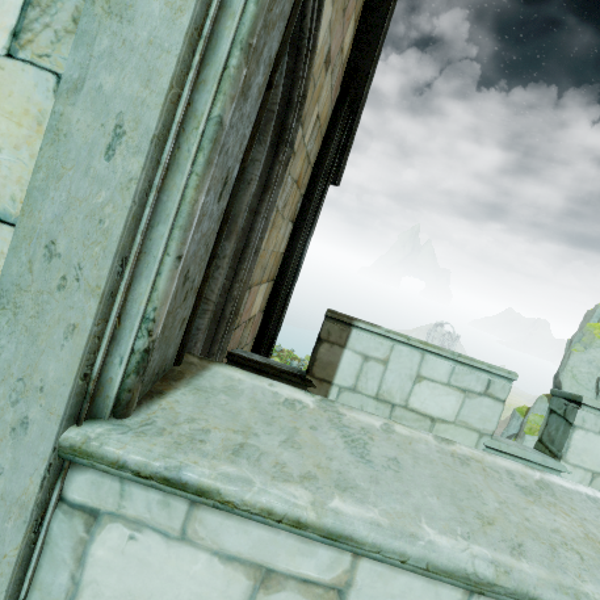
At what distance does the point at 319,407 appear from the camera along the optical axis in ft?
5.64

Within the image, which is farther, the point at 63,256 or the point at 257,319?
the point at 257,319

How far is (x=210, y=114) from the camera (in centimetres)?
124

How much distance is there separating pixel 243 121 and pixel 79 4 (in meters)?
0.53

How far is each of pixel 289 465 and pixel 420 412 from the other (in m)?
3.63

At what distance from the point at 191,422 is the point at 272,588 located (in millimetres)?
545

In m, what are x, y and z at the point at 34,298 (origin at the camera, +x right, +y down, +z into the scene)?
(-0.70, -0.01, 1.20)

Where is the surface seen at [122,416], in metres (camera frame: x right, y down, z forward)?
(-0.52, 0.35, 1.36)

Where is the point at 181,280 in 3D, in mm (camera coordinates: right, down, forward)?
(-382, -70, 1440)

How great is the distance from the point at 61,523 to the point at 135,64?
1298 millimetres

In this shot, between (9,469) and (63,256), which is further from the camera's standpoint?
(9,469)

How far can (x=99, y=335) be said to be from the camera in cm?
124

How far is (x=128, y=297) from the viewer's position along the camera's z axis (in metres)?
1.27

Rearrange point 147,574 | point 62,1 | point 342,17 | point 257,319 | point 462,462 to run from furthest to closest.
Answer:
point 257,319
point 342,17
point 462,462
point 147,574
point 62,1

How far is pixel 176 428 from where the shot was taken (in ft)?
4.54

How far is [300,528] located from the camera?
1231 millimetres

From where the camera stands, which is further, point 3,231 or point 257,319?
point 257,319

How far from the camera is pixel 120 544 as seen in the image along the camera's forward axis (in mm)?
1329

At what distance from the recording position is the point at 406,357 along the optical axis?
458 cm

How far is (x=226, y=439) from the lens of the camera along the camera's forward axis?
1399 millimetres

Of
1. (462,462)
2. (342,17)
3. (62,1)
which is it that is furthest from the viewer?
(342,17)

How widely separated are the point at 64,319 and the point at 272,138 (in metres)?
2.93

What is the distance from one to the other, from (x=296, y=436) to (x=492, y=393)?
376cm
